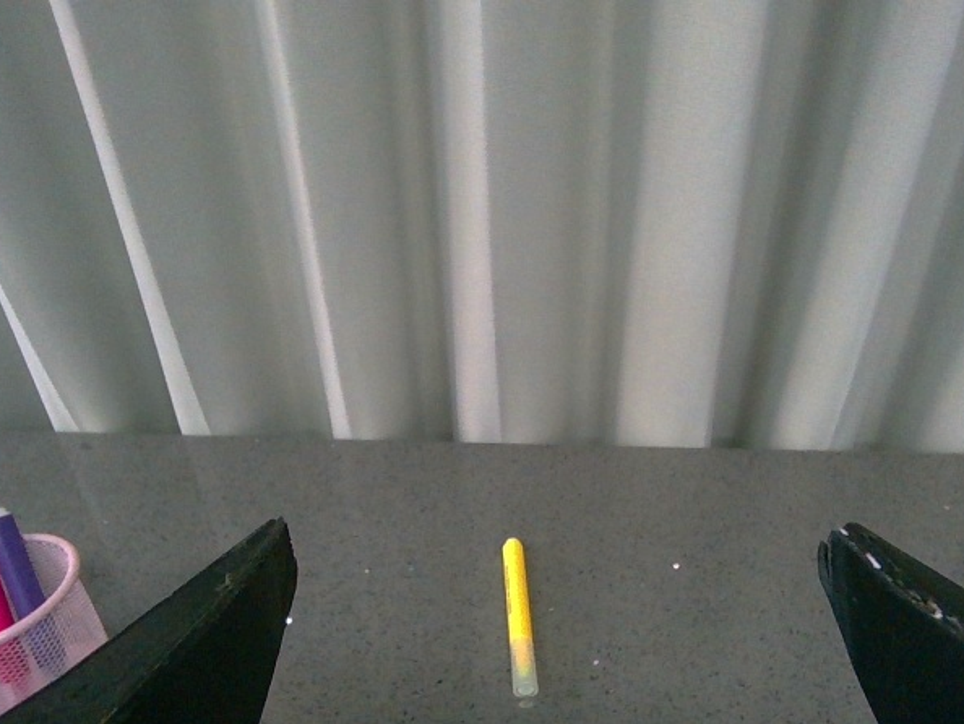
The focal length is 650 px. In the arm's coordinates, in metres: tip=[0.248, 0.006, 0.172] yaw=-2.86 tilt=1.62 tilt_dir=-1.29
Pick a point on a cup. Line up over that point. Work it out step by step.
Cup: at (33, 642)
Where the gripper would land: below the image
Gap right in the image ≈ -0.260 m
Gap up in the image ≈ 0.164 m
Image right, in the arm's axes = (cos(yaw), sin(yaw)) = (cos(-2.86), sin(-2.86)) = (-0.961, -0.278)
Image up, in the arm's axes = (-sin(yaw), cos(yaw)) = (0.278, -0.961)
Move = gap right × image right + gap up × image up = -0.260 × (-0.961, -0.278) + 0.164 × (0.278, -0.961) = (0.295, -0.085) m
New position = tip + move = (0.248, 0.006) + (0.295, -0.085) = (0.543, -0.079) m
Length of the move = √(0.295² + (-0.085)²) = 0.307 m
Already lined up (within 0.02 m)? 0.307 ≥ 0.02, so no
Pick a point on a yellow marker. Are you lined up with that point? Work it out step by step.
Yellow marker: at (520, 614)
Where the gripper would land: below the image
Gap right in the image ≈ 0.001 m
Gap up in the image ≈ 0.248 m
Image right, in the arm's axes = (cos(yaw), sin(yaw)) = (cos(-2.86), sin(-2.86)) = (-0.961, -0.278)
Image up, in the arm's axes = (-sin(yaw), cos(yaw)) = (0.278, -0.961)
Move = gap right × image right + gap up × image up = 0.001 × (-0.961, -0.278) + 0.248 × (0.278, -0.961) = (0.068, -0.239) m
New position = tip + move = (0.248, 0.006) + (0.068, -0.239) = (0.316, -0.233) m
Length of the move = √(0.068² + (-0.239)²) = 0.248 m
Lined up (within 0.02 m)? 0.248 ≥ 0.02, so no
